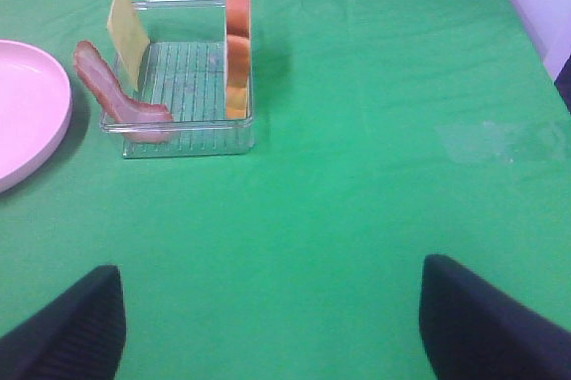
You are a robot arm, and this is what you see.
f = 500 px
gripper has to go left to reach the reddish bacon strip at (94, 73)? Yes.
